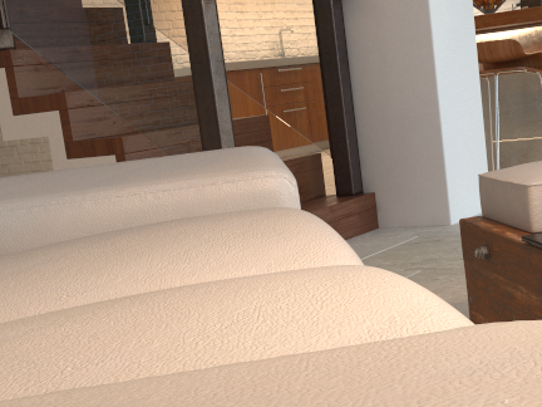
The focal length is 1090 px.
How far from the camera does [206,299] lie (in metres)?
1.14

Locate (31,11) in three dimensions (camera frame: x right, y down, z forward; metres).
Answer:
(-0.92, -0.73, 4.42)

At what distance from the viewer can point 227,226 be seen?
1.78 meters

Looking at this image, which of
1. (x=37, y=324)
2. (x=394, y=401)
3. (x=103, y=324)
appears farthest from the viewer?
(x=37, y=324)

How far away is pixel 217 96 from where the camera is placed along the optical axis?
3.97m

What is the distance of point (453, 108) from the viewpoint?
4661 millimetres

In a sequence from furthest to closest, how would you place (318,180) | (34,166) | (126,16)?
1. (34,166)
2. (318,180)
3. (126,16)

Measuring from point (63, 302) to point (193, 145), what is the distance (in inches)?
103

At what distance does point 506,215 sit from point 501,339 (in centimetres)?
178

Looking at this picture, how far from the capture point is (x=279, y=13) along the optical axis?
4.85 meters

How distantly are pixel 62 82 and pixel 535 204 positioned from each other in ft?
9.53

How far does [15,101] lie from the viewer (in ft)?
14.7

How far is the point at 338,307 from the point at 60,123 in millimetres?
3482

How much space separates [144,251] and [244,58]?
3.39 meters

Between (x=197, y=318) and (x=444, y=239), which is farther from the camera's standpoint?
(x=444, y=239)

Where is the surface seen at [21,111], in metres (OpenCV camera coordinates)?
(-0.98, -0.36, 4.47)

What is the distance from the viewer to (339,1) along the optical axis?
4.71 meters

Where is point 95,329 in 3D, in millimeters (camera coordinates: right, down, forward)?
(-171, 125, 1081)

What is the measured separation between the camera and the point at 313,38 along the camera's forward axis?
188 inches

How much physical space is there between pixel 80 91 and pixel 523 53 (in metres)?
2.69

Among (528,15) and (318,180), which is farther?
(528,15)

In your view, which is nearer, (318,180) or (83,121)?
(83,121)

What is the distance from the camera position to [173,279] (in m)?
1.52
